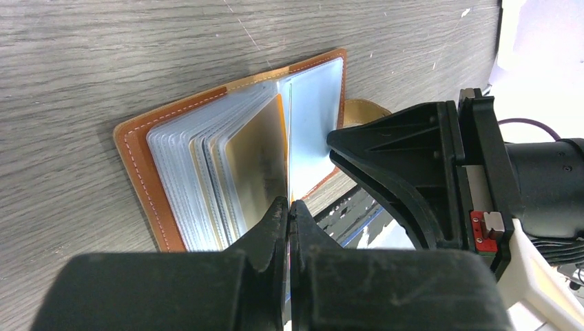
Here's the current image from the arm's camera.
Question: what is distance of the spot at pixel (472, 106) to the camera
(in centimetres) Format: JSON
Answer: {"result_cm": 16}

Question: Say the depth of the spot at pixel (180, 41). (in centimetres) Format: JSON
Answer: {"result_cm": 13}

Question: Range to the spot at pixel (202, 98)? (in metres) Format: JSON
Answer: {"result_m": 0.14}

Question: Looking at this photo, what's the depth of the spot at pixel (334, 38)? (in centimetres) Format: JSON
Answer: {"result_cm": 20}

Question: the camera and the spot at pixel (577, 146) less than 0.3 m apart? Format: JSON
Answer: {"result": true}

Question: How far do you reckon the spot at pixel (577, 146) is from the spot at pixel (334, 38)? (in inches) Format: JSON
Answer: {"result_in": 6}

